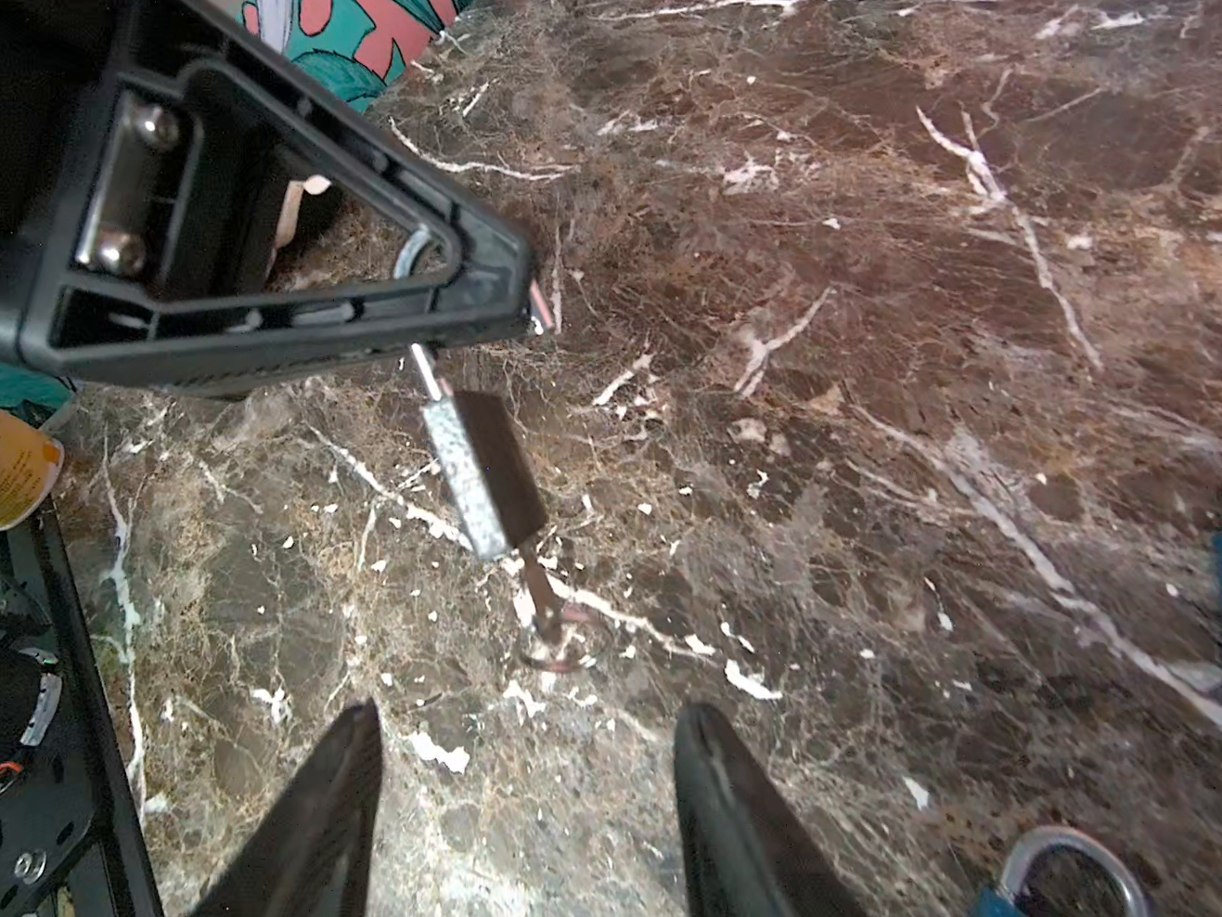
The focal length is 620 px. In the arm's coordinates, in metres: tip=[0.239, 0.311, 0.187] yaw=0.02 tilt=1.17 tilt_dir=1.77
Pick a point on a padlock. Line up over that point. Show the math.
Padlock: at (1039, 841)
Going straight down, the gripper lands at: (703, 830)
Offset right in the picture ≈ 0.098 m
Offset up in the picture ≈ -0.007 m
Picture right, in the arm's axes = (cos(yaw), sin(yaw)) = (cos(0.02), sin(0.02)) = (1.000, 0.020)
Picture up, in the arm's axes = (-sin(yaw), cos(yaw)) = (-0.020, 1.000)
Move = offset right × picture right + offset up × picture up = 0.098 × (1.000, 0.020) + (-0.007) × (-0.020, 1.000) = (0.098, -0.005) m
Goal = tip + move = (0.239, 0.311) + (0.098, -0.005) = (0.337, 0.306) m
Distance to move = √(0.098² + (-0.005)²) = 0.098 m
Lined up before the move (within 0.02 m)? 0.098 ≥ 0.02, so no
